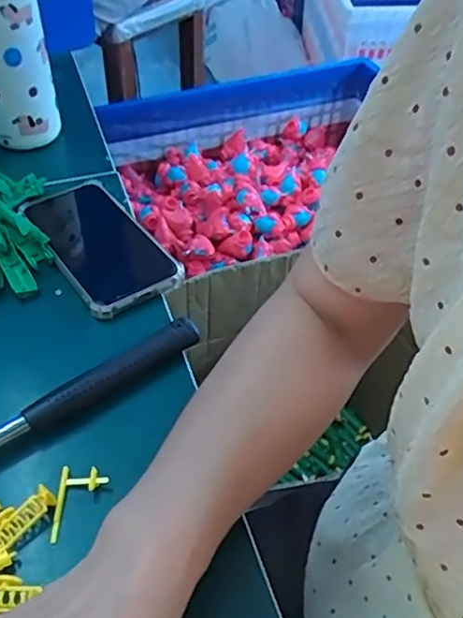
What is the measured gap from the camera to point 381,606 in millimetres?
324

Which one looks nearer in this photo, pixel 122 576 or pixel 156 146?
pixel 122 576

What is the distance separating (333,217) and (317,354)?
0.242 feet

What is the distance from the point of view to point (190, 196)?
1.19 meters

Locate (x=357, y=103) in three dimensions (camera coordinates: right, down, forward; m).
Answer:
(0.305, -0.498, 1.482)

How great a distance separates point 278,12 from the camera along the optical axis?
2428 millimetres

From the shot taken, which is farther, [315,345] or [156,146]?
[156,146]

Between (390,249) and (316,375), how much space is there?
76mm

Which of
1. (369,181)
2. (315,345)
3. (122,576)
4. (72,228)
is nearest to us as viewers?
(122,576)

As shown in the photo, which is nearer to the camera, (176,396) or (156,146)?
(176,396)

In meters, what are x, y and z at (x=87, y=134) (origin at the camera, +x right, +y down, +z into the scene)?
(-0.203, -0.243, 0.826)

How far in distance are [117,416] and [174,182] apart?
0.97m

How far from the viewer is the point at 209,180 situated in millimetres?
1297

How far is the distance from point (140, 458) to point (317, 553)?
0.14 metres

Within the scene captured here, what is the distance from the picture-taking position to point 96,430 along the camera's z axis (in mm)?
373

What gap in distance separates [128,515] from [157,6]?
1293 mm

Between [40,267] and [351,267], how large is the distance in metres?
0.27

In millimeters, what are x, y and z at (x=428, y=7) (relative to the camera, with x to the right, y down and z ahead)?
(78, -119, 245)

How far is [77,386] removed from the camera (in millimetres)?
364

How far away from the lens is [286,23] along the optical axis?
8.175ft

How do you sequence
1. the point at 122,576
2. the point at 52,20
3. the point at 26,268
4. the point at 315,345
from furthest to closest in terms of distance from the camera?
the point at 52,20, the point at 26,268, the point at 315,345, the point at 122,576

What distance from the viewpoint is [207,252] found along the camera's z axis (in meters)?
1.10

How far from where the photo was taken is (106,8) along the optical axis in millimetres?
1149
